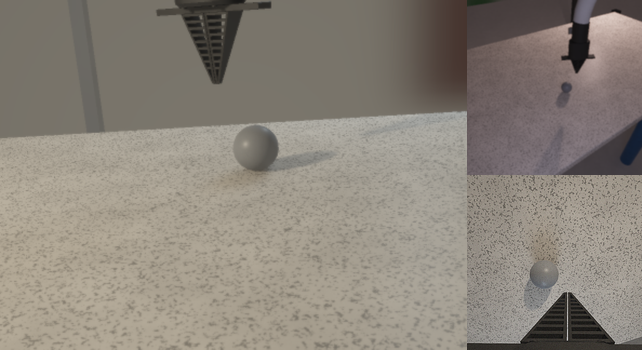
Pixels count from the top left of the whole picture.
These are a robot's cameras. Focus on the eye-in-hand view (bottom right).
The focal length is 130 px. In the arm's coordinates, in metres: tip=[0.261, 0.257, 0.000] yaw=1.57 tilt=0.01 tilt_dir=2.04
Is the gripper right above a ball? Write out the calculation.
Ball: at (544, 274)
Where the gripper would land: (567, 265)
Error right in the picture ≈ -0.031 m
Error up in the picture ≈ 0.003 m
Picture right, in the arm's axes = (cos(yaw), sin(yaw)) = (cos(1.57), sin(1.57)) = (0.001, 1.000)
Picture up, in the arm's axes = (-sin(yaw), cos(yaw)) = (-1.000, 0.001)
Move = error right · picture right + error up · picture up = -0.031 · (0.001, 1.000) + 0.003 · (-1.000, 0.001) = (-0.003, -0.031) m
Target = tip + move = (0.261, 0.257) + (-0.003, -0.031) = (0.258, 0.226) m
Length of the move = √((-0.003)² + (-0.031)²) = 0.031 m
Lined up (within 0.02 m)? 0.031 ≥ 0.02, so no
